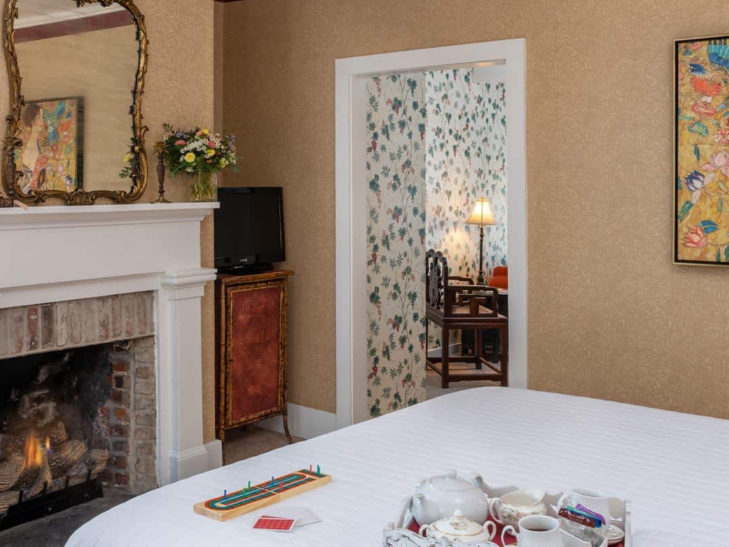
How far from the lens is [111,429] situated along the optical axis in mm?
4130

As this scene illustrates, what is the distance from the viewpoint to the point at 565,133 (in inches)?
167

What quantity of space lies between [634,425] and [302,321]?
2.58 metres

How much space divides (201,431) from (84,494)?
590mm

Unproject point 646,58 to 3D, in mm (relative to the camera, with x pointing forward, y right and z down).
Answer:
(3992, 1248, -955)

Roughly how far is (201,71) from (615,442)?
257 centimetres

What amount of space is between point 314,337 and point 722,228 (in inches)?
91.7

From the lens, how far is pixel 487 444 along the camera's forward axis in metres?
2.74

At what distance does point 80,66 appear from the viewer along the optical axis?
361 cm

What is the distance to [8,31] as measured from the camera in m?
3.35

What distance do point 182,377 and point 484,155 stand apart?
5.19m

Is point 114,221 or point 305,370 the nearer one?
point 114,221

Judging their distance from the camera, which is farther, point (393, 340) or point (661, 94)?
point (393, 340)

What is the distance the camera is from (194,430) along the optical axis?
13.6 feet

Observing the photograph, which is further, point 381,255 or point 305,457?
point 381,255

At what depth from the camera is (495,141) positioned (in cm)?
871

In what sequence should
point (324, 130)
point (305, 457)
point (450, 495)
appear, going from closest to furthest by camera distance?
point (450, 495) < point (305, 457) < point (324, 130)

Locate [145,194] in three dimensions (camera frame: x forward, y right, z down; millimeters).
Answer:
(4007, -997, -357)

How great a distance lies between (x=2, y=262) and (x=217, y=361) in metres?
1.53

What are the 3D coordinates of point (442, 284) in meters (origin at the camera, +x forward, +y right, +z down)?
(7.58, 0.66, 0.09)

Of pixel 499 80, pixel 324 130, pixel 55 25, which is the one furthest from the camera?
pixel 499 80

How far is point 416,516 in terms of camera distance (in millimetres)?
1986

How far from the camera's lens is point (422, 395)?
5772mm
